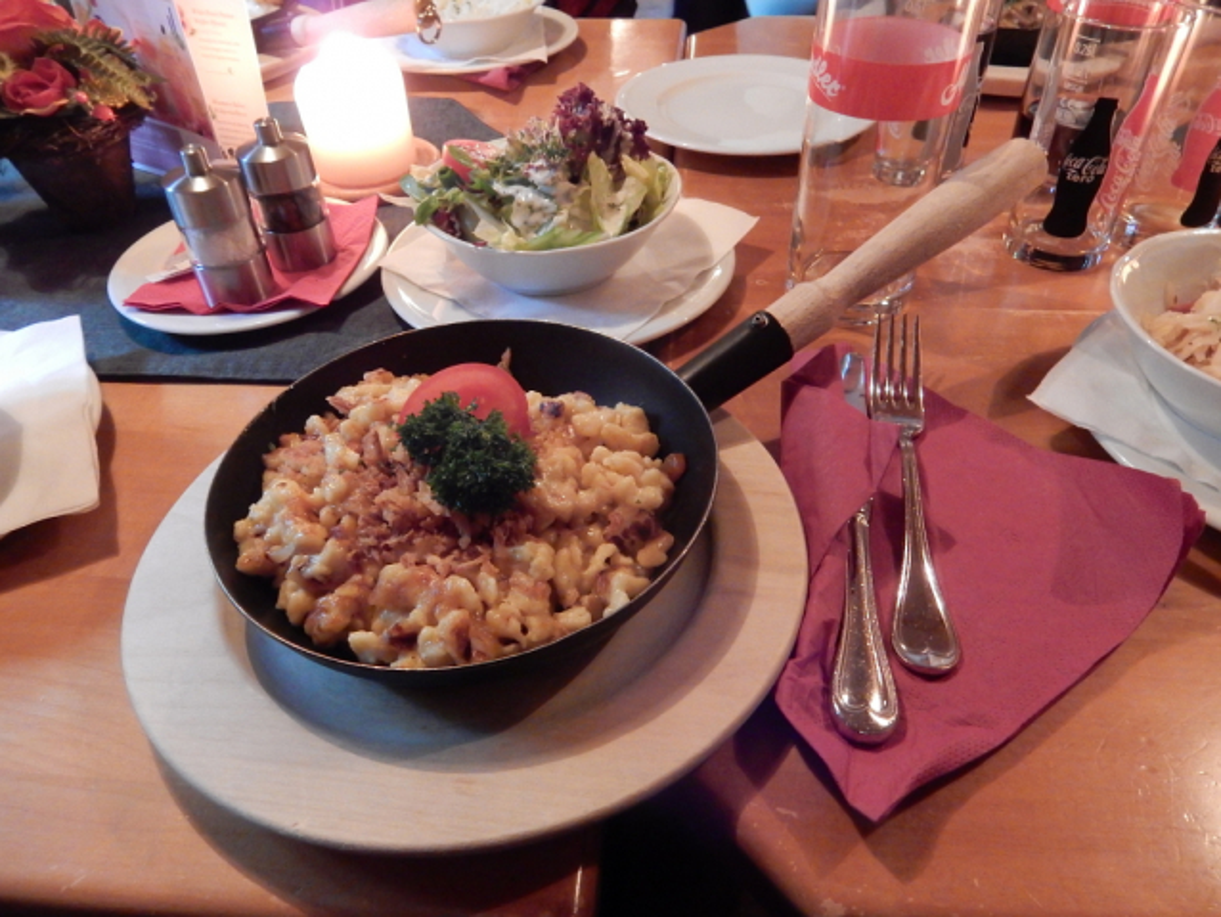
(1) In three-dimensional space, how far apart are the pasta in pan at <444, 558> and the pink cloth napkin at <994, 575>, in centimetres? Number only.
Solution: 23.4
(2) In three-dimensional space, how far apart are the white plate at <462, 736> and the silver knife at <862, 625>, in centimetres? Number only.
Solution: 16.4
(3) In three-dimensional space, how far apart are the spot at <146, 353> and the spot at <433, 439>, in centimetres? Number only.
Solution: 29.1
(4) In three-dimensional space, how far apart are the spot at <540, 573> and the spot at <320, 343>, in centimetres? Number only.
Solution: 27.9
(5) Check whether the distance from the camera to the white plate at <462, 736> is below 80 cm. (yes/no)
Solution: yes
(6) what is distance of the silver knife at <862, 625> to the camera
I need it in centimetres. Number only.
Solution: 40.4
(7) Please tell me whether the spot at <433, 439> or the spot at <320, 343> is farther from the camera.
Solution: spot at <320, 343>
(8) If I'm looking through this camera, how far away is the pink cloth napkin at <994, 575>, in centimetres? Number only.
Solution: 42.7
